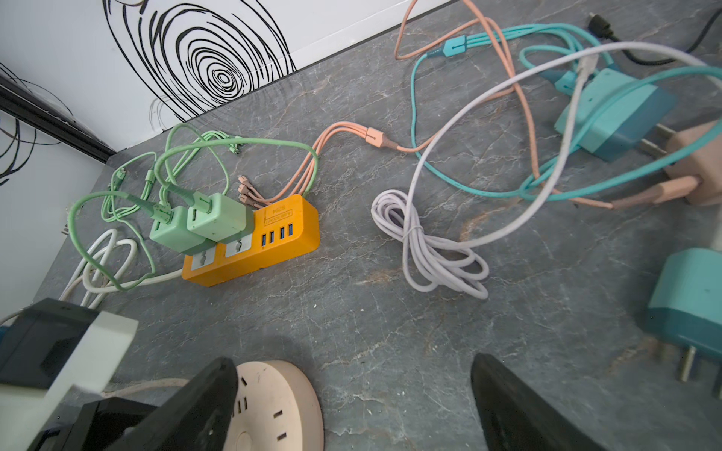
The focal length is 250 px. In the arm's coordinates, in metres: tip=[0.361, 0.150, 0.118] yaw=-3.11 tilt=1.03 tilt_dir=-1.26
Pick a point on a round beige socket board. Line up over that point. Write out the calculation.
Round beige socket board: pixel (276, 420)
Going straight down, the gripper lands at: (413, 369)
Offset right in the image ≈ -0.091 m
Offset up in the image ≈ -0.028 m
Image right, in the arm's axes = (cos(yaw), sin(yaw)) = (cos(-3.11), sin(-3.11)) = (-1.000, -0.032)
Image up, in the arm's axes = (-sin(yaw), cos(yaw)) = (0.032, -1.000)
Move = offset right · image right + offset up · image up = -0.091 · (-1.000, -0.032) + (-0.028) · (0.032, -1.000) = (0.090, 0.031) m
New position = tip + move = (0.361, 0.150) + (0.090, 0.031) = (0.451, 0.181) m
Distance to move = √(0.090² + 0.031²) = 0.095 m
Lined up before the move (within 0.02 m)? 0.095 ≥ 0.02, so no
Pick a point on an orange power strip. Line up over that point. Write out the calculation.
Orange power strip: pixel (284, 237)
Going straight down, the gripper lands at: (413, 369)
Offset right in the image ≈ -0.102 m
Offset up in the image ≈ 0.104 m
Image right, in the arm's axes = (cos(yaw), sin(yaw)) = (cos(-3.11), sin(-3.11)) = (-1.000, -0.032)
Image up, in the arm's axes = (-sin(yaw), cos(yaw)) = (0.032, -1.000)
Move = offset right · image right + offset up · image up = -0.102 · (-1.000, -0.032) + 0.104 · (0.032, -1.000) = (0.105, -0.101) m
New position = tip + move = (0.361, 0.150) + (0.105, -0.101) = (0.466, 0.049) m
Distance to move = √(0.105² + (-0.101)²) = 0.146 m
Lined up before the move (within 0.02 m)? 0.146 ≥ 0.02, so no
